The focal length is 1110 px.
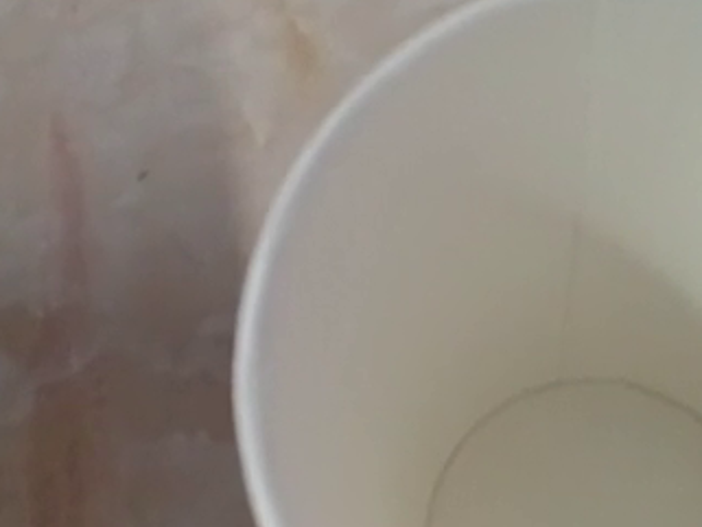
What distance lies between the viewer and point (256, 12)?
278 mm

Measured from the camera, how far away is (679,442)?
0.742 feet

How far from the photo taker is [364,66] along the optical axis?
26.8cm

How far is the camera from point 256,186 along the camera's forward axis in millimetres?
258

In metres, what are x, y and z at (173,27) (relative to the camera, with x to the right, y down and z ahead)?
(-0.045, -0.060, 0.280)

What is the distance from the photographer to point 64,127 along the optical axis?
27.1 cm

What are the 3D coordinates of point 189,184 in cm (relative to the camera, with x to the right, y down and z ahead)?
(-3.8, -1.9, 26.0)

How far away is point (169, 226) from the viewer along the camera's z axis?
0.257 meters

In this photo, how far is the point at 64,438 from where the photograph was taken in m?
0.238

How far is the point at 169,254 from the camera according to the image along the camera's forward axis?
9.98 inches

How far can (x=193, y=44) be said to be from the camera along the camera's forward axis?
27.7cm

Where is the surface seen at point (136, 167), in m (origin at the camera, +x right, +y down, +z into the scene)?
(-0.051, -0.023, 0.264)
